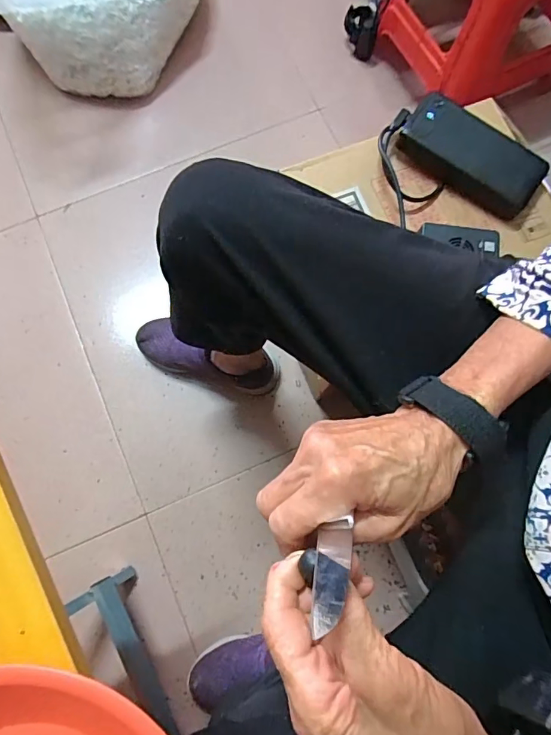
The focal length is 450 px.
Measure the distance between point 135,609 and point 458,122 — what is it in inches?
30.94

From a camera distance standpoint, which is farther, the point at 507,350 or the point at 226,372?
the point at 226,372

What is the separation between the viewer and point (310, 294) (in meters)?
0.330

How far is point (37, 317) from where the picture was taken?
78.1 cm

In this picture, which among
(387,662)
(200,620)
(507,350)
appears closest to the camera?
(387,662)

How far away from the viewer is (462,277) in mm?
340

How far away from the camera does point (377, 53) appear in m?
0.883

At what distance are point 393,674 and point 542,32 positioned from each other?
43.49 inches

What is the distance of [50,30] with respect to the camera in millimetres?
775

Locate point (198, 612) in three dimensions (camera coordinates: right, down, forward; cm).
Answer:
(-12.5, 38.9, 68.0)

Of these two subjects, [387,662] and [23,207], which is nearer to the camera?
[387,662]

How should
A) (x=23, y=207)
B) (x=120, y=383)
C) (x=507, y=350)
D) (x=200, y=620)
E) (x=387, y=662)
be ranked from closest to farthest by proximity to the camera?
(x=387, y=662), (x=507, y=350), (x=200, y=620), (x=120, y=383), (x=23, y=207)

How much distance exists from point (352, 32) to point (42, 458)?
37.90 inches

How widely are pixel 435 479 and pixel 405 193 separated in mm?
366

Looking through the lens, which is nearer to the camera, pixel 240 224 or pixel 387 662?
pixel 387 662

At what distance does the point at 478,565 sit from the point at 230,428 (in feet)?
1.547

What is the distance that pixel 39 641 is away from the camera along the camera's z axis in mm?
228

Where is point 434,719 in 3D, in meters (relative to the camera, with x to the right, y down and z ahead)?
(0.066, 0.148, 0.185)

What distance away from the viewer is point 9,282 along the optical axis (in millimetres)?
790

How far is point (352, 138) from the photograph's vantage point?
35.18 inches

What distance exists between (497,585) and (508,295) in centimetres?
21.1

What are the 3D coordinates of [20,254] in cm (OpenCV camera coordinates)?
(-47.4, -20.4, 80.4)

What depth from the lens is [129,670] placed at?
59.0 cm
